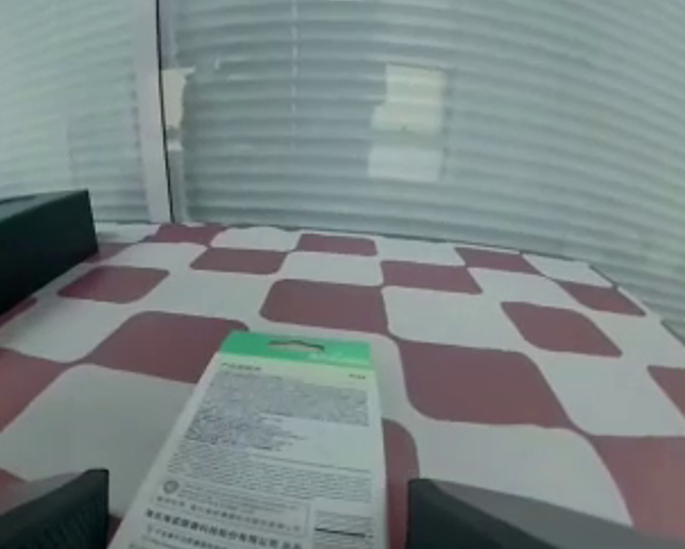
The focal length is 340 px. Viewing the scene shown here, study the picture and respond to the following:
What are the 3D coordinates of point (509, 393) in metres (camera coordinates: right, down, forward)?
(0.087, 0.058, 0.167)

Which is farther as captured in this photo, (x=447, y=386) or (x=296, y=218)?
(x=296, y=218)

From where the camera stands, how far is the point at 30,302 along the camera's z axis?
19.1 centimetres

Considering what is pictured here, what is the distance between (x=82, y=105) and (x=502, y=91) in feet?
1.662

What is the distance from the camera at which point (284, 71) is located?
35.6cm

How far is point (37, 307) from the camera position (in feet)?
0.612

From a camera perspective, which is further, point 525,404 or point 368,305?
point 368,305

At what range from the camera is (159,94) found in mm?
349

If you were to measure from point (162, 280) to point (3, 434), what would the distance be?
169mm

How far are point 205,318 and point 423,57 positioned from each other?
1.141 ft

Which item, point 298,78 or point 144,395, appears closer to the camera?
point 144,395

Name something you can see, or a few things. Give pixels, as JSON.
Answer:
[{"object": "bandage box", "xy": [264, 484]}]

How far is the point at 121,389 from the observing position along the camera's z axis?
5.21 inches

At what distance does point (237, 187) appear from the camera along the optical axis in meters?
0.402

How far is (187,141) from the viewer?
38.0cm

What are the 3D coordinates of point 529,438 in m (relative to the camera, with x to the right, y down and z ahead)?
(0.086, 0.070, 0.139)

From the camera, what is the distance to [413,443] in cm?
13.1

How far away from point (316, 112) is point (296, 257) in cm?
17.6
